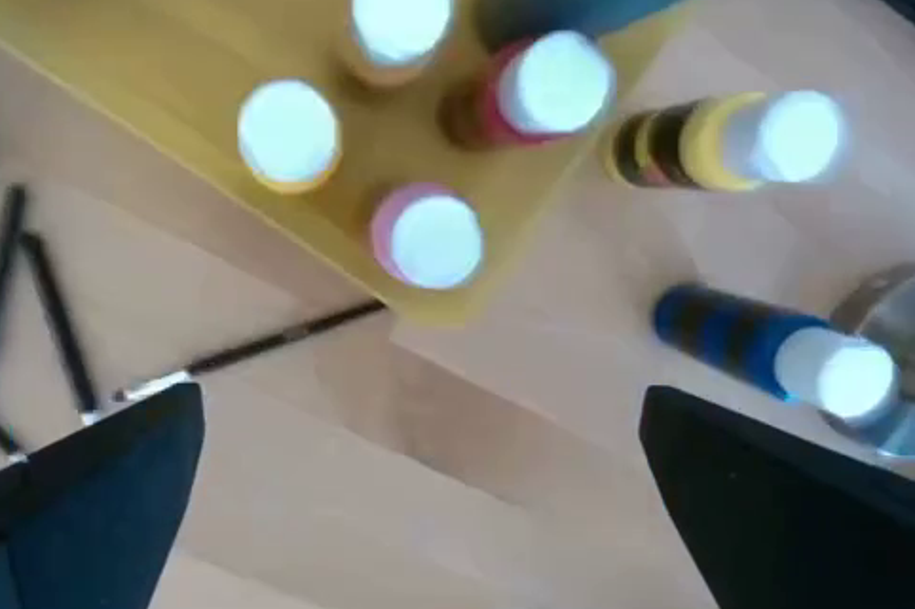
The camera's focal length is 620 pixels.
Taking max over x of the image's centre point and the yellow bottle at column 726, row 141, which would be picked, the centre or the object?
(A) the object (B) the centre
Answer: (A)
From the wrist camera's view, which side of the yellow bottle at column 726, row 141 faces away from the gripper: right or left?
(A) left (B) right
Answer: (B)
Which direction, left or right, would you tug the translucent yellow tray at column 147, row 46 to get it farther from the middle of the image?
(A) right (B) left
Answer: (B)
